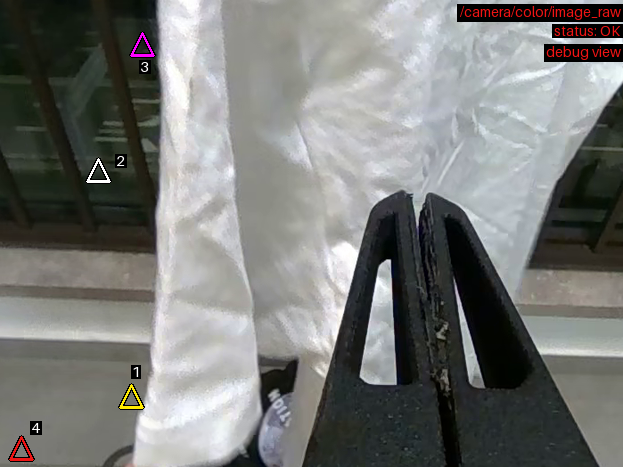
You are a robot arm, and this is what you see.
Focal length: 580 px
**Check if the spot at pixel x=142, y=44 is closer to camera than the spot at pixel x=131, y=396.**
Yes

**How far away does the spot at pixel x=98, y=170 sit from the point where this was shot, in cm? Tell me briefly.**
About 109.1 cm.

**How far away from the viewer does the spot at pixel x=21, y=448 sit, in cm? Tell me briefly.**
Depth: 119.2 cm.

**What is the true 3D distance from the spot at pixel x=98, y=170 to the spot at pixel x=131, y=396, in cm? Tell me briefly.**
Estimated: 48.6 cm.

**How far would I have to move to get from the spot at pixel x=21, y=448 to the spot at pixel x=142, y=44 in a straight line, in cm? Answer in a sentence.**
My estimate is 82.7 cm.

